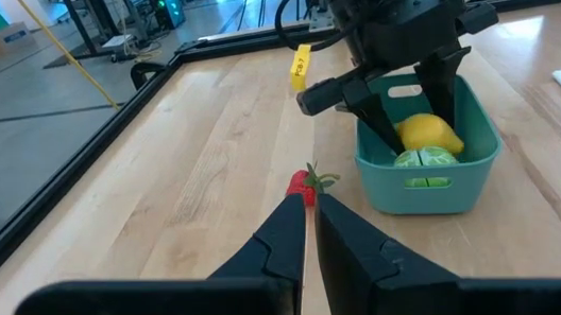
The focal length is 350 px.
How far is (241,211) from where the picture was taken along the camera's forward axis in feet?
1.06

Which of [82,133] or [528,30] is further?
[82,133]

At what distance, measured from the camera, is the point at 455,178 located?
23.8 centimetres

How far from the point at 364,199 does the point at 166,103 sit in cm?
39.5

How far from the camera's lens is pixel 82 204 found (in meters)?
0.39

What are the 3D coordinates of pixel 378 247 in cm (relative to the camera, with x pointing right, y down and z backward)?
(2.0, 1.8, -7.1)

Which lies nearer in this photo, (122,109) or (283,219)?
(283,219)

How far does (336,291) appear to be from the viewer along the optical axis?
0.08 meters

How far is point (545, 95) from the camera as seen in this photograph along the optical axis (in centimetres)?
36.9

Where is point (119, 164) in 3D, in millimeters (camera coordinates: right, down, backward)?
(-207, 9, -440)

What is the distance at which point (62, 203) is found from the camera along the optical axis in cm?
39.6

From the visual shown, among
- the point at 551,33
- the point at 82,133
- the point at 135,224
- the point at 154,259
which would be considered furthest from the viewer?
the point at 82,133

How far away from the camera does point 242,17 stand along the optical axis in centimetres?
366.9

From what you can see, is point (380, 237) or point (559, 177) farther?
point (559, 177)

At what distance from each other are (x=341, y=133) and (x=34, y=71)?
4892 mm

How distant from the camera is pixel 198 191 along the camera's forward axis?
362 mm

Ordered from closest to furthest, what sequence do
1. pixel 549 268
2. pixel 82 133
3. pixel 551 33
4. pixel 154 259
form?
pixel 549 268, pixel 154 259, pixel 551 33, pixel 82 133

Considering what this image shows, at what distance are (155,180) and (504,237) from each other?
0.34m

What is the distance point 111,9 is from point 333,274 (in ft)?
14.91

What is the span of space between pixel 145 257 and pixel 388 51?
26.4 cm

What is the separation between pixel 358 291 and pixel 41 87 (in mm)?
4313

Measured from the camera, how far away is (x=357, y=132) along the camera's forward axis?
0.948ft

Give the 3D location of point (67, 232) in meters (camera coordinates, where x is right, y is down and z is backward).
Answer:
(-0.217, 0.077, -0.349)
